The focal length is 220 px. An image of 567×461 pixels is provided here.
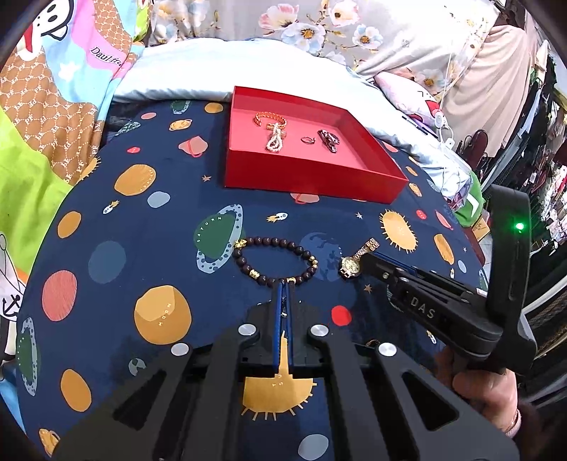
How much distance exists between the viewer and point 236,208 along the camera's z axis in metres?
0.211

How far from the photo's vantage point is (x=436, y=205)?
37.0 centimetres

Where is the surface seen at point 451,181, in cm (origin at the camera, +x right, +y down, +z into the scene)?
(58.0, -16.9, 57.4)

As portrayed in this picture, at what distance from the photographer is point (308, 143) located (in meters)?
0.344

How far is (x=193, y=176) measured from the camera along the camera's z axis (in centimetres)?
22.9

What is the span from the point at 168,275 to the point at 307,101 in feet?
1.286

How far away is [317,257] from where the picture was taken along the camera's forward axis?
208 millimetres

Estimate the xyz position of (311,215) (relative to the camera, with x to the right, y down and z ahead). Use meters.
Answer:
(0.030, -0.016, 0.237)

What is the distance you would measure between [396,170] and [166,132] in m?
0.352

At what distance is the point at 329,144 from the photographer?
35.4 cm

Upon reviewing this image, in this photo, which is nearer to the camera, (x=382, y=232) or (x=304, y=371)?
(x=304, y=371)

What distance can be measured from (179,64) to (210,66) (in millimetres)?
85

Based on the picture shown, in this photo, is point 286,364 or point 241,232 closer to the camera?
point 286,364

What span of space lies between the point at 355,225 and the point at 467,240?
1.036 feet

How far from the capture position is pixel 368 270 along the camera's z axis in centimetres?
19.3

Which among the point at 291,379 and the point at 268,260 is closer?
the point at 291,379

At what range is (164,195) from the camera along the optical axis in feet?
0.659

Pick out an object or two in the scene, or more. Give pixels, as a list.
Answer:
- bead bracelet (275, 261)
